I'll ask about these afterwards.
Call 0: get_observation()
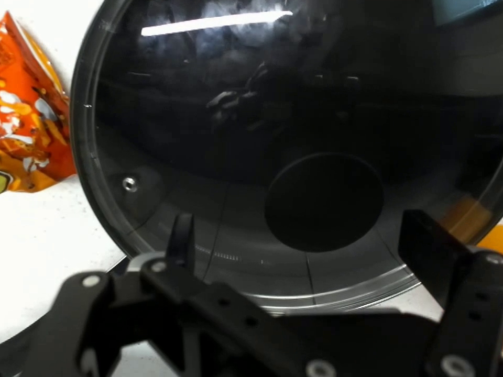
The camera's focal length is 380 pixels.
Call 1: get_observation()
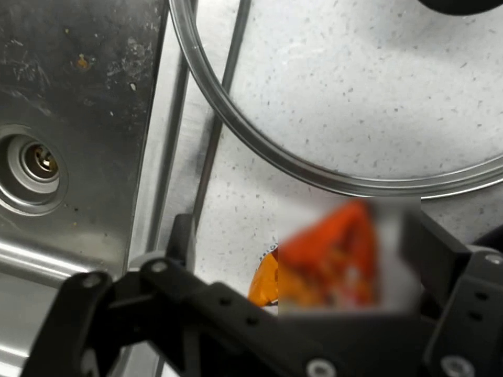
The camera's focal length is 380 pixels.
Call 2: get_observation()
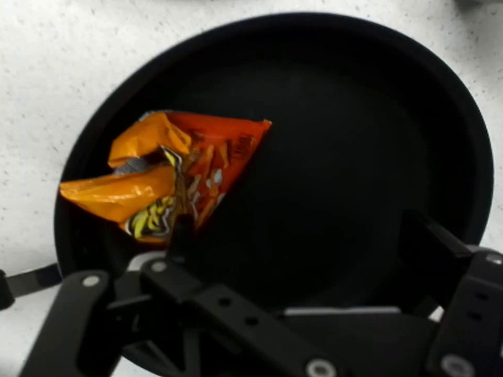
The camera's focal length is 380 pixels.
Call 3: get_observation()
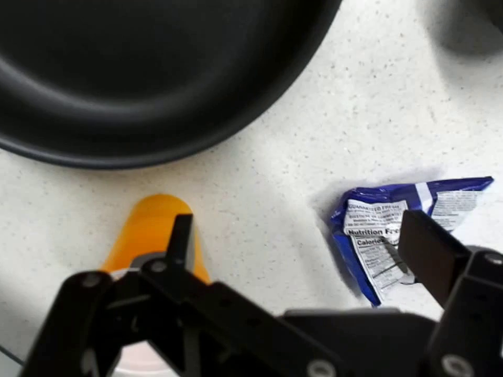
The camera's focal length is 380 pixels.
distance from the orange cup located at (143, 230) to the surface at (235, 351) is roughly 0.195 m
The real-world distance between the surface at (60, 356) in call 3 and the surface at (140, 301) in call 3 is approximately 0.029 m.
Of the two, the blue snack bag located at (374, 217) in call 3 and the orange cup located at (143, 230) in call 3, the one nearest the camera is the orange cup.
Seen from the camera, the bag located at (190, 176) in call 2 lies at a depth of 0.217 m.
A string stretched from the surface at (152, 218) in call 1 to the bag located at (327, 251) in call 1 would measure 0.134 m.
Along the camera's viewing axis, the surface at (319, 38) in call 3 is 0.222 m out.
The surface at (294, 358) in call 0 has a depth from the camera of 0.073 m.
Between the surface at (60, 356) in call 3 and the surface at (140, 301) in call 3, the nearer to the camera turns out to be the surface at (60, 356) in call 3.
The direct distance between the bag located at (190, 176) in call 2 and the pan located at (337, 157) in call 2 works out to 0.123 m.
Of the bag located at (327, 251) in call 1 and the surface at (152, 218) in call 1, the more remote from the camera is the surface at (152, 218) in call 1.
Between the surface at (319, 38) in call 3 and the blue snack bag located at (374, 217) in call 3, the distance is 0.151 m.
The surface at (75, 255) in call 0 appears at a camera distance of 0.346 m.
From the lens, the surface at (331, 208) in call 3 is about 0.353 m away.
